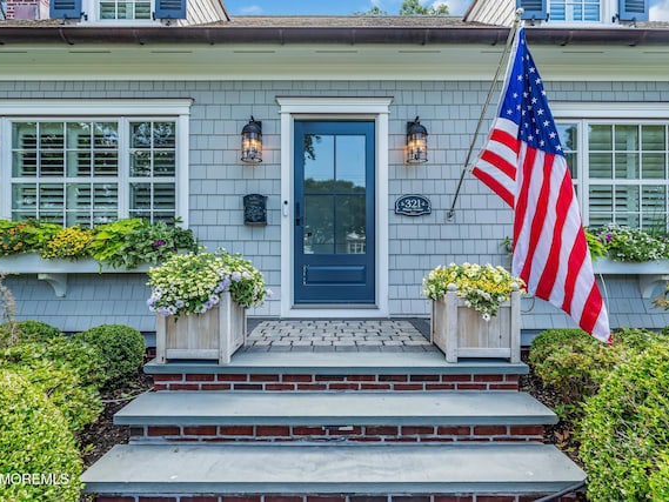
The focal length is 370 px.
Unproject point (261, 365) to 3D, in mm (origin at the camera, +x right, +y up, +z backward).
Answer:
(-531, -830, -2716)

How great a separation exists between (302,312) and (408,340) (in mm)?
1342

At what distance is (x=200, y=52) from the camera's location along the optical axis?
13.0 feet

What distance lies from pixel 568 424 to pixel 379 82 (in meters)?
3.68

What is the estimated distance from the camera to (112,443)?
2.50 m

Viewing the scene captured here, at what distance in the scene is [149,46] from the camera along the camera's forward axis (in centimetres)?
384

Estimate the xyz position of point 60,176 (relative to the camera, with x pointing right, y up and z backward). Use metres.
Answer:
(-3.10, 0.84, -4.18)

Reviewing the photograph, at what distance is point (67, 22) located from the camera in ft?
13.7

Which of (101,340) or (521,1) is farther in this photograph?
(521,1)

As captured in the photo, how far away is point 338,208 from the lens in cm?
432

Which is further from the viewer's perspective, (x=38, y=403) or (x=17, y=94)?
(x=17, y=94)

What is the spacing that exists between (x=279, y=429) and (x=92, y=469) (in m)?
1.06

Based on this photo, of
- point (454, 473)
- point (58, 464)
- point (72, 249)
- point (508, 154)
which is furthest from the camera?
point (72, 249)

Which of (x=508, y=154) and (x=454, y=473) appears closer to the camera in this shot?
(x=454, y=473)

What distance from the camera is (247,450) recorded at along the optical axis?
2.32 m

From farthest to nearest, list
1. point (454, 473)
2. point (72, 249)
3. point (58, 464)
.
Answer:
point (72, 249) → point (454, 473) → point (58, 464)

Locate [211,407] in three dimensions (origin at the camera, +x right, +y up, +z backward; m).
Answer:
(-0.82, -1.04, -2.47)

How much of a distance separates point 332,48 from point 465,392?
349cm

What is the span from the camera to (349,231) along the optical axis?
4.32 meters

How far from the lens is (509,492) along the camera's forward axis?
80.3 inches

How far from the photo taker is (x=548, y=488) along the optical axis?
2.05 metres

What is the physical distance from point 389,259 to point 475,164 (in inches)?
57.5

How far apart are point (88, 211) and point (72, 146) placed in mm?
767
